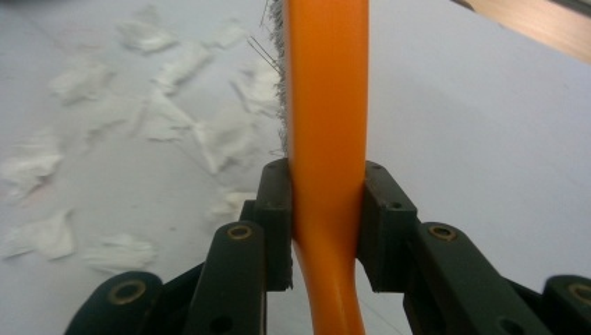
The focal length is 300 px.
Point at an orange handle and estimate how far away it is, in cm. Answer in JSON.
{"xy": [325, 24], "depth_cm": 7.8}
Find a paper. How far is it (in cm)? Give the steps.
Location: (121, 254)
Opposite edges: (84, 260), (153, 246)
Apparent span = √((153 − 84)² + (260 − 246)²) = 70 px
True span ≈ 4.7 cm
Depth = focal length × true span ÷ apparent span = 300 × 4.7 ÷ 70 = 20.1 cm
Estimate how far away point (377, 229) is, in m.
0.078
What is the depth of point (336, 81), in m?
0.081
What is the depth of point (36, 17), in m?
0.305
